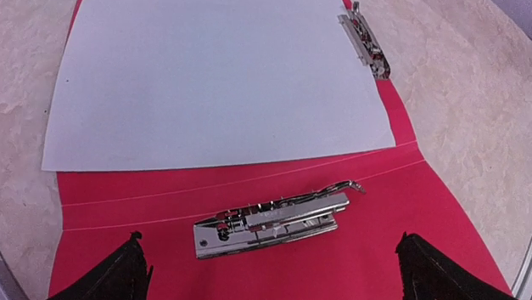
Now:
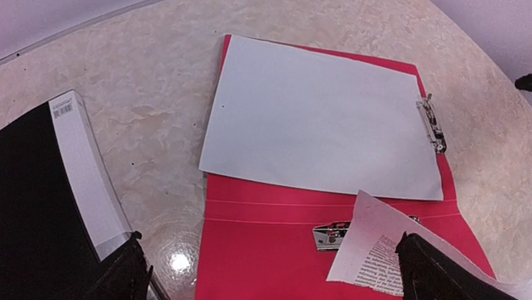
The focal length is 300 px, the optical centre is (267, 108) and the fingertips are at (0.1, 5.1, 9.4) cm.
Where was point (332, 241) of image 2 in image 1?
[224, 239]
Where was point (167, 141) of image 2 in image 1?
[20, 140]
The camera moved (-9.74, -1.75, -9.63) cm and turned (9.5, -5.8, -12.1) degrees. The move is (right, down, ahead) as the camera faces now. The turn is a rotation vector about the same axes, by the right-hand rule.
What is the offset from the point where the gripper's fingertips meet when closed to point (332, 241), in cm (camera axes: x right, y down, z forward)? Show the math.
In image 1: (224, 239)
Lens distortion: too large to triangulate
Depth ~ 27.2 cm
Right of the camera ~ 6.3 cm
Down from the camera ~ 13.1 cm
From the fingertips = (right, down, depth) - fingertips = (6.3, 13.1, 27.2) - (0.1, 5.1, 9.4) = (6.2, 8.0, 17.8) cm
Between the fingers? no
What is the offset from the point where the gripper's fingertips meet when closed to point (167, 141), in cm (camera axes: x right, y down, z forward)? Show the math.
In image 1: (20, 140)
Lens distortion: too large to triangulate
Depth ~ 32.3 cm
Right of the camera ~ -11.3 cm
Down from the camera ~ 3.7 cm
From the fingertips = (right, down, depth) - fingertips = (-11.3, 3.7, 32.3) - (0.1, 5.1, 9.4) = (-11.4, -1.4, 22.9) cm
Between the fingers? no
